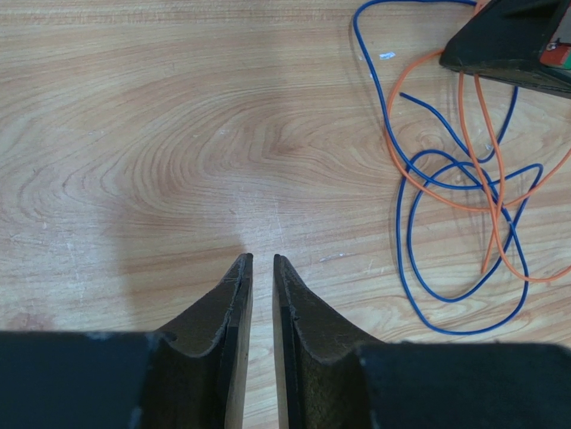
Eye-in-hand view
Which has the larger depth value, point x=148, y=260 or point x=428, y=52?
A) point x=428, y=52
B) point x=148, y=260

A)

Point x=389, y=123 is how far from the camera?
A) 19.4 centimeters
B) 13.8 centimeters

A)

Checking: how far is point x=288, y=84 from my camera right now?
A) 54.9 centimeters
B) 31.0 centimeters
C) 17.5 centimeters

C)

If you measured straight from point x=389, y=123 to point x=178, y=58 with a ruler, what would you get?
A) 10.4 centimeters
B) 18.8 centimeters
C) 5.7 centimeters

A)

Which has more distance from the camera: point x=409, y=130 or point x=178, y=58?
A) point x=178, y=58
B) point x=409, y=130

B)

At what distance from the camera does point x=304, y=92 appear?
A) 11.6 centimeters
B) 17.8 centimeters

B)

